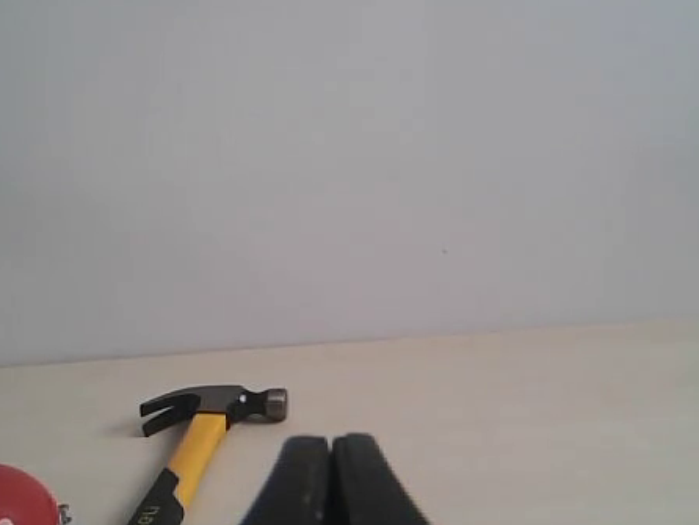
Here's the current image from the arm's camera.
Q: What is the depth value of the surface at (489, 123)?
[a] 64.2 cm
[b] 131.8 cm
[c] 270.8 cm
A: [a]
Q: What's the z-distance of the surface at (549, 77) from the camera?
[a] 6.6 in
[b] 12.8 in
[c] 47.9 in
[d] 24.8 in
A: [d]
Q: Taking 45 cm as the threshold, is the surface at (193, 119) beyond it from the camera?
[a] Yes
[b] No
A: [a]
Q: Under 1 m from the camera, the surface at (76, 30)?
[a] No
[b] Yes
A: [b]
